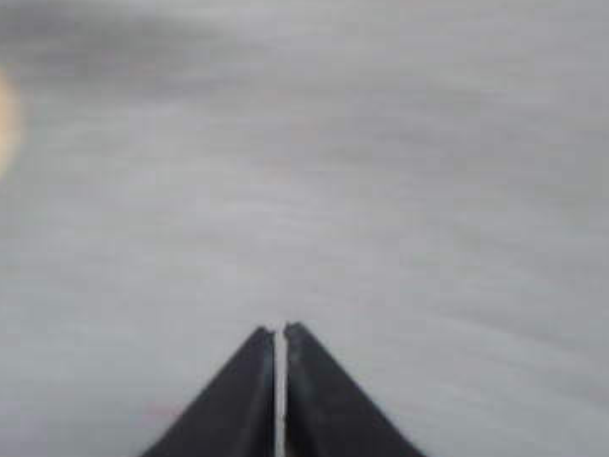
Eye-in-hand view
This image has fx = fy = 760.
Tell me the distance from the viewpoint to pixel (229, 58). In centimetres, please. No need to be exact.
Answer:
45 cm
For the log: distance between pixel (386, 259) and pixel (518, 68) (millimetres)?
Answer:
183 mm
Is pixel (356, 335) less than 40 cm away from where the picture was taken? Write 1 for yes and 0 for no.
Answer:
1
